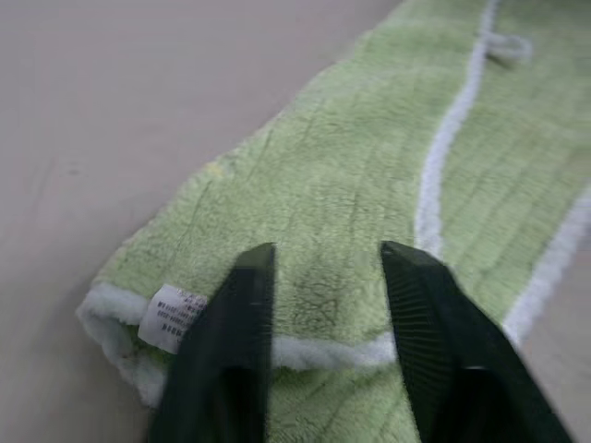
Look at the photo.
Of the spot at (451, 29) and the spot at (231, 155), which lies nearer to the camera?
the spot at (231, 155)
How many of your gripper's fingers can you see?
Two gripper fingers are visible.
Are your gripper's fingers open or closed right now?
The gripper's fingers are open, with a gap between them.
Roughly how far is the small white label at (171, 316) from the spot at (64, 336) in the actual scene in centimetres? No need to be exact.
roughly 4 cm
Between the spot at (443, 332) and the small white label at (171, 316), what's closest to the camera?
the spot at (443, 332)
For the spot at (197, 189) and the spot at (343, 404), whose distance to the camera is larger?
the spot at (197, 189)
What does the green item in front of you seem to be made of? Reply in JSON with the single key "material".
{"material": "soft, fuzzy fabric"}
